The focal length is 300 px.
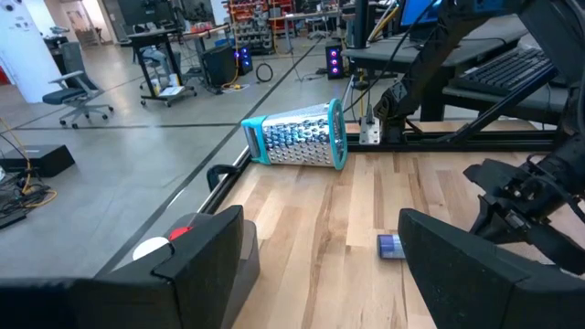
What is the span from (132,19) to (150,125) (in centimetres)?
130.9

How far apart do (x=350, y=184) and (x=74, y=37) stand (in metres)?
6.648

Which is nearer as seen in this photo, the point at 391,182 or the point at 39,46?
the point at 391,182

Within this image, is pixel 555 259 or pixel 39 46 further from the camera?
pixel 39 46

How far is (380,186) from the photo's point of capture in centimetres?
61.9

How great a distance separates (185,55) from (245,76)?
1125mm

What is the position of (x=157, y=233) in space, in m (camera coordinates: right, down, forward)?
(-0.883, 0.423, 1.894)

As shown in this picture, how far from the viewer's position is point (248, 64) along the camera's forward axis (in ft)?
16.392

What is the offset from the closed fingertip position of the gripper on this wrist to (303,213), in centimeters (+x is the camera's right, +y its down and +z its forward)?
(0.5, 7.0, 46.9)

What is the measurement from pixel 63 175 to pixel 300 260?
3.166m

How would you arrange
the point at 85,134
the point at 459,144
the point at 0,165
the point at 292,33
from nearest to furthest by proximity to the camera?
the point at 459,144, the point at 0,165, the point at 85,134, the point at 292,33

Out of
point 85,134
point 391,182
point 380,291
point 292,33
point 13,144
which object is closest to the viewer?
point 380,291

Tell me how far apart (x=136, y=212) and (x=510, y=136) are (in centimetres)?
221.5

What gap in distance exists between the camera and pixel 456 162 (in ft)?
2.177

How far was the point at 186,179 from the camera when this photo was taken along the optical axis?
2425 millimetres

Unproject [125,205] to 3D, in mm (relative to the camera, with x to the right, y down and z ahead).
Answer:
(-1276, 282, 2216)

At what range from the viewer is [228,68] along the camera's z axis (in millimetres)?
4601

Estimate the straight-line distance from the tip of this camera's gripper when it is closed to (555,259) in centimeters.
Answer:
36.1

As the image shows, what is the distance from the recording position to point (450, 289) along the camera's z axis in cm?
7.7

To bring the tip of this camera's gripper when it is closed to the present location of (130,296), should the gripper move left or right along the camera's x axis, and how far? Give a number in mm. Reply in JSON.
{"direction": "left", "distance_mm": 36}

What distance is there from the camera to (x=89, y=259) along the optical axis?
1.774 metres

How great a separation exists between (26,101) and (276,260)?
6674mm

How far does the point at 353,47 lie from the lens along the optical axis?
1166mm

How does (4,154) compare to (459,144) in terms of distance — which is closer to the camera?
(459,144)

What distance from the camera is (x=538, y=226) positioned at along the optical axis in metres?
0.345

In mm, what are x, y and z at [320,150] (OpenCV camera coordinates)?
(56, -39, 660)

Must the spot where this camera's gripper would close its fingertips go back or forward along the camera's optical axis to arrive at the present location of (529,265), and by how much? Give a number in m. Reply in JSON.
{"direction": "back", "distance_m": 0.045}
